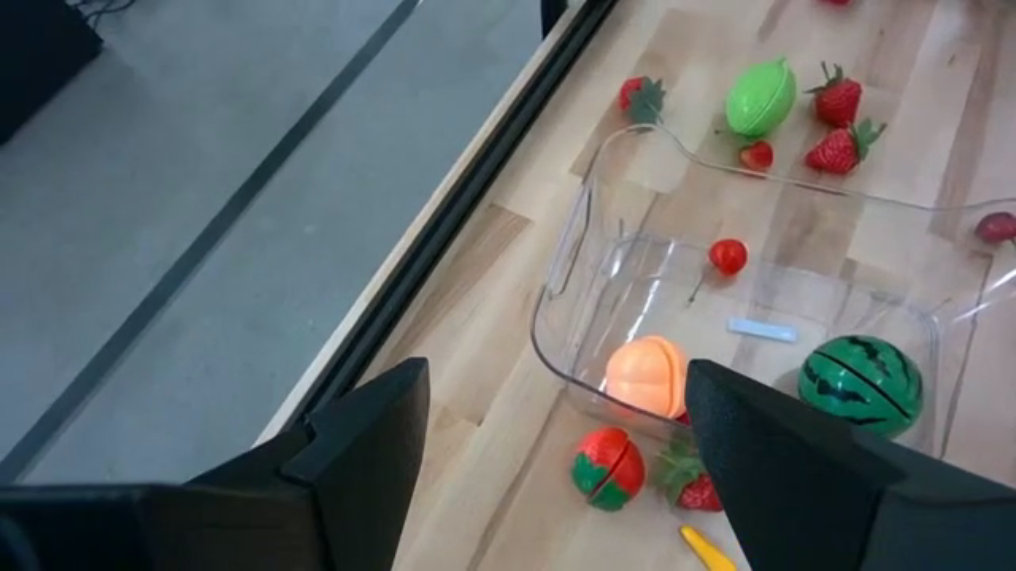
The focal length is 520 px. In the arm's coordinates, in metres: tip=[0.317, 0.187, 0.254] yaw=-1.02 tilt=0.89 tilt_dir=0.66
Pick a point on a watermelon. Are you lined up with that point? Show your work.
Watermelon: pixel (859, 378)
Spot straight below the gripper: (585, 522)
Gap right in the image ≈ 0.157 m
Gap up in the image ≈ 0.062 m
Image right, in the arm's axes = (cos(yaw), sin(yaw)) = (cos(-1.02), sin(-1.02)) = (0.523, -0.852)
Image up, in the arm's axes = (-sin(yaw), cos(yaw)) = (0.852, 0.523)
Move = gap right × image right + gap up × image up = 0.157 × (0.523, -0.852) + 0.062 × (0.852, 0.523) = (0.135, -0.101) m
Goal = tip + move = (0.317, 0.187) + (0.135, -0.101) = (0.452, 0.086) m
Distance to move = √(0.135² + (-0.101)²) = 0.169 m
Lined up (within 0.02 m)? 0.169 ≥ 0.02, so no
